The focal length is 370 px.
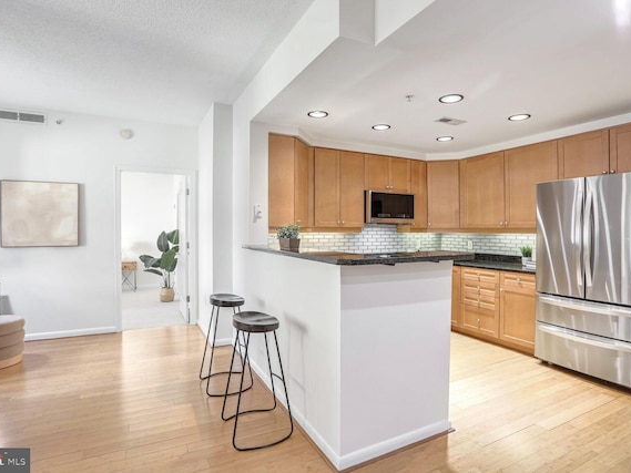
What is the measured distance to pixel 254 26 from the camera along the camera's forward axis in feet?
8.26

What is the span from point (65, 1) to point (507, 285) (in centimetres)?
453

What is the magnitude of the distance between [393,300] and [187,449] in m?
1.49

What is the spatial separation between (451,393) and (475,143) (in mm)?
3046

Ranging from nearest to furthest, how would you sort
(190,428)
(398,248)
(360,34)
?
(360,34) → (190,428) → (398,248)

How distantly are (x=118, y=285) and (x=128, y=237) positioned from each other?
3512 millimetres

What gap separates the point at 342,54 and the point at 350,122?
5.18ft

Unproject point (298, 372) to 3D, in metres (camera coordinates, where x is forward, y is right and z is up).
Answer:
(2.51, -0.11, -0.92)

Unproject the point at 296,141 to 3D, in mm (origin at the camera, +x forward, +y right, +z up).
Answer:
(3890, -198, 997)

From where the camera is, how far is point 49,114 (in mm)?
4230

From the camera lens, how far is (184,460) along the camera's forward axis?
2.07m

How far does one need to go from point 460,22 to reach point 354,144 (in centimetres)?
282

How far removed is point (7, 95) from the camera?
3778 millimetres

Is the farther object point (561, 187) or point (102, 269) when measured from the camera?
point (102, 269)

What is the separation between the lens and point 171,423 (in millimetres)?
2454

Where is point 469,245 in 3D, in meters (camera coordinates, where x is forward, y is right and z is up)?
(5.38, 2.21, -0.13)

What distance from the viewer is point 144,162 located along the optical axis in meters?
4.68

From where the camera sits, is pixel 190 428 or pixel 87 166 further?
pixel 87 166

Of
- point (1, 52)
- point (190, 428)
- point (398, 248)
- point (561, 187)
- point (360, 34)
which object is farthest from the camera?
point (398, 248)

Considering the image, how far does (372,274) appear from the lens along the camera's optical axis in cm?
209

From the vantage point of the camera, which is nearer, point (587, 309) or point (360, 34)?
point (360, 34)

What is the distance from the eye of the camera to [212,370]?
340cm

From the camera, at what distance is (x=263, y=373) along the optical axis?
3.15m
